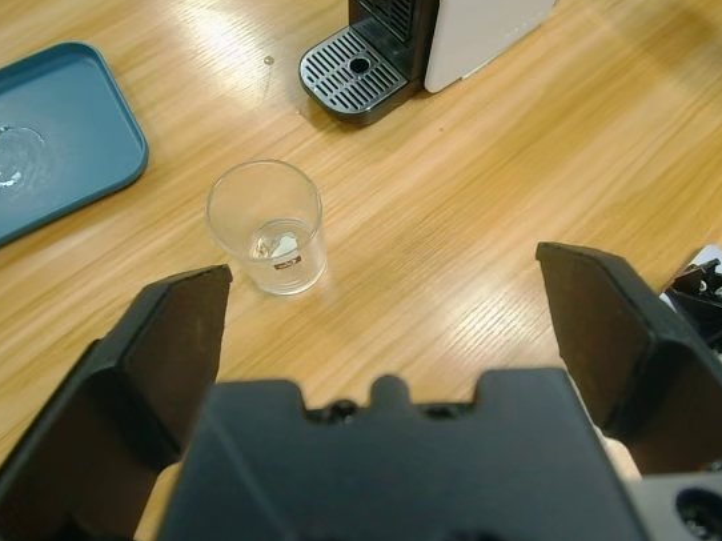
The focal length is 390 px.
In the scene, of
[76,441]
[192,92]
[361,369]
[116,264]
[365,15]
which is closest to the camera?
[76,441]

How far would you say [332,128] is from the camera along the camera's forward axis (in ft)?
1.24

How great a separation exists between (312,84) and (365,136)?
0.206 feet

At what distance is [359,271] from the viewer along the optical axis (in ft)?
1.09

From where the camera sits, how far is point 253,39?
411 mm

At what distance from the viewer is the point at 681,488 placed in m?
0.04

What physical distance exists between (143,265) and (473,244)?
10.81 inches

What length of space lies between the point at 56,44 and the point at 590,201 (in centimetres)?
51.5

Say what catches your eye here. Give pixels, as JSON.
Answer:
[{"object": "glass", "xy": [267, 227]}]

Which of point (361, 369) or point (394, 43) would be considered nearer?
point (361, 369)

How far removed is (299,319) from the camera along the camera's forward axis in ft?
1.04

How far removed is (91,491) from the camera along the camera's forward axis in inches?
2.69

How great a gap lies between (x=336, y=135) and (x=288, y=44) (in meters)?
0.12

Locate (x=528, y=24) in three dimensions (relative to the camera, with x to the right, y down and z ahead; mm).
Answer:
(169, -248, 407)

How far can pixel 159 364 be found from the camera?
0.08 m

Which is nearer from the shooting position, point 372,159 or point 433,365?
point 433,365

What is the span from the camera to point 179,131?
373 mm

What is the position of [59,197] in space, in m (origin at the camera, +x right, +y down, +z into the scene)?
(-0.252, -0.060, 0.345)
